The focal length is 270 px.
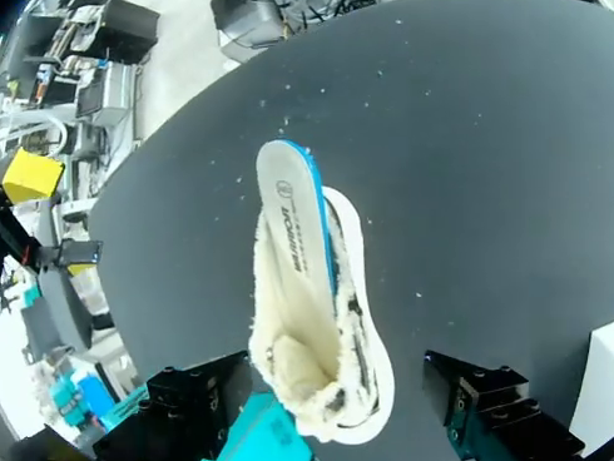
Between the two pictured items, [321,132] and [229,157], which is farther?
[229,157]

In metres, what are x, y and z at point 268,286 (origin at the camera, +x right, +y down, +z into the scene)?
(-0.029, 0.041, 0.196)

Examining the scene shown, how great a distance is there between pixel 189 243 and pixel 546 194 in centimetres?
38.1

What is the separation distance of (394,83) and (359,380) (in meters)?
0.231

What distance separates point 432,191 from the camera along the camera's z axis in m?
0.195

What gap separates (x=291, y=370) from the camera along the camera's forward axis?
16.1 cm

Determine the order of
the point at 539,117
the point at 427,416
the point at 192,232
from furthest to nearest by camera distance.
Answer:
1. the point at 192,232
2. the point at 427,416
3. the point at 539,117

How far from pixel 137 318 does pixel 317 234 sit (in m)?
0.442

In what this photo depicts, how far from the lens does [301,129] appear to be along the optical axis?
0.764 feet

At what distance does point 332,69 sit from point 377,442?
42.5 cm

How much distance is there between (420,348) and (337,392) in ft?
0.387

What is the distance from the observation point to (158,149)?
0.318 meters

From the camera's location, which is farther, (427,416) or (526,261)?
(427,416)

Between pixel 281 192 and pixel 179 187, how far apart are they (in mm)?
202

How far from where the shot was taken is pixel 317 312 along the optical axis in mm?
169

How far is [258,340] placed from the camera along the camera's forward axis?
17.3 cm

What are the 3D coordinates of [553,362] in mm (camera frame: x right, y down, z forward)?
(251, 127, 156)

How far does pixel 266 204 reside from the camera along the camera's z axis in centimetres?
18.8

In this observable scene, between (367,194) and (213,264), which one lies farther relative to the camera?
(213,264)

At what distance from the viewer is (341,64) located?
0.687ft

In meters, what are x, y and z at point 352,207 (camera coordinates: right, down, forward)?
(0.038, -0.020, 0.223)

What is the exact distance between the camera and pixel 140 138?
1.439 metres

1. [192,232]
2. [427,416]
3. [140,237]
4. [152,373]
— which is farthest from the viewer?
[152,373]
